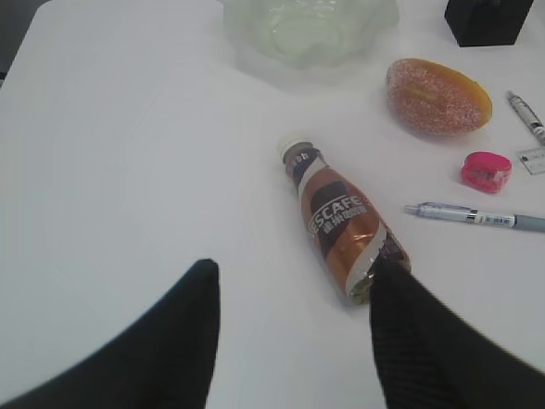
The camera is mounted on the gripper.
Query: Looking at the gripper, is the coffee off to its left or its right?
Result: right
Query: How far must the end effector move forward until its tips are level with the coffee?
Result: approximately 8.3 inches
